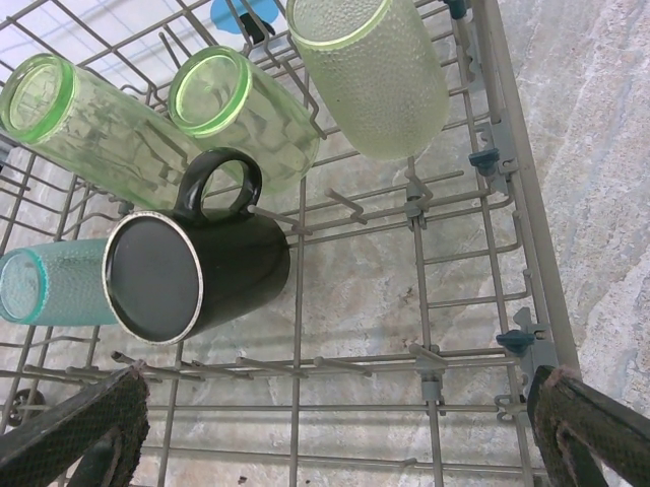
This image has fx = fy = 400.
If the gripper slid straight sideways into the teal cup, which side of the teal cup, as the camera sees it, would not take the hit, left or right?
Options: right | left
left
In the camera's view, which way, right or left, should the black mug be pushed to move it toward the gripper?
Options: right | left
right
Which way do you tap the black mug, left or right in this view, to close the gap between it and the teal cup?
Options: right | left
left
